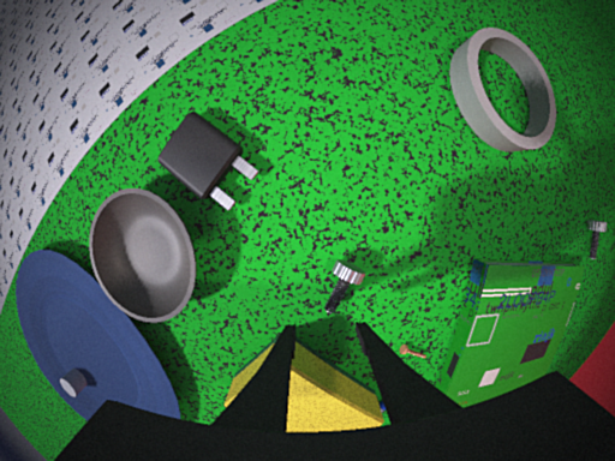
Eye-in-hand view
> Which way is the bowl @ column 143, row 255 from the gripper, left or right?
left
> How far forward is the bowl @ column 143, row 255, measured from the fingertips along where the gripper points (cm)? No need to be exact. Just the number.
2
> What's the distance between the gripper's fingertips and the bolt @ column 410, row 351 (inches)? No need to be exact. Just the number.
3
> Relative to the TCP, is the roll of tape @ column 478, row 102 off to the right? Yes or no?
Yes.
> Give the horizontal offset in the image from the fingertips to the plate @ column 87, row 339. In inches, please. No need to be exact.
9 left
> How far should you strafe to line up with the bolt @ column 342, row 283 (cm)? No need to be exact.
1 right
